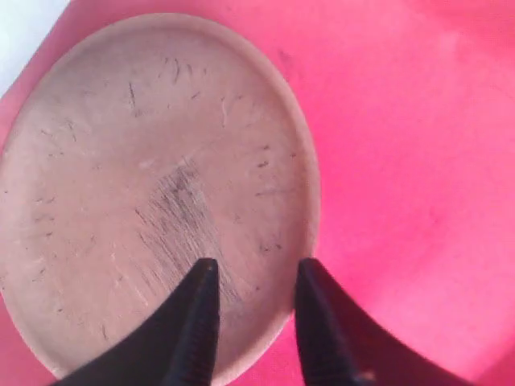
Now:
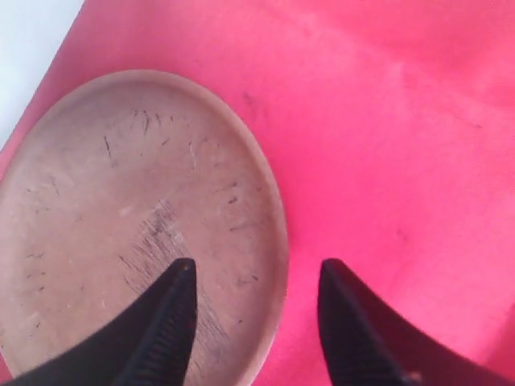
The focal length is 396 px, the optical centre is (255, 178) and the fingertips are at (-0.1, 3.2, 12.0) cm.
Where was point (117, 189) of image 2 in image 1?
[139, 140]
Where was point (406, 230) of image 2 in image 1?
[439, 212]
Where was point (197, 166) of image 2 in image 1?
[228, 124]
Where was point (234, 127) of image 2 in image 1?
[274, 86]
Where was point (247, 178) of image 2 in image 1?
[281, 142]
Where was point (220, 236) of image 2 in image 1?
[245, 200]
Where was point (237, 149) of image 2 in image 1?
[274, 110]
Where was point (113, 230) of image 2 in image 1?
[130, 182]
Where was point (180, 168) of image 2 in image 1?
[209, 125]
